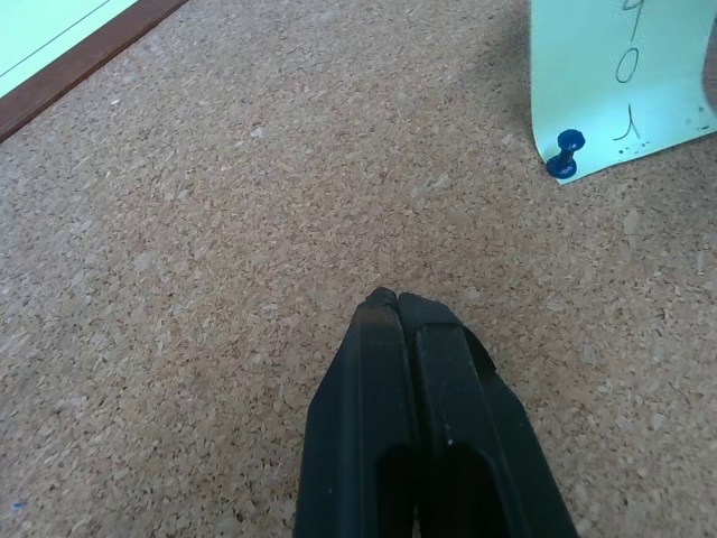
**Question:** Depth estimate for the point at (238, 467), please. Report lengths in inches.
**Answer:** Approximately 3.7 in.

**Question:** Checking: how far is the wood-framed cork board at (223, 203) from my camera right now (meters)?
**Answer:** 0.130 m, roughly.

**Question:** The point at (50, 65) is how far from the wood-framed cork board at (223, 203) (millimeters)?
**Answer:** Roughly 109 mm.

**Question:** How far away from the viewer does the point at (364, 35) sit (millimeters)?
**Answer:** 164 mm, roughly.

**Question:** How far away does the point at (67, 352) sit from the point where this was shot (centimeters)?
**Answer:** About 11.0 cm.

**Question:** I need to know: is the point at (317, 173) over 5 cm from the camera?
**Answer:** Yep

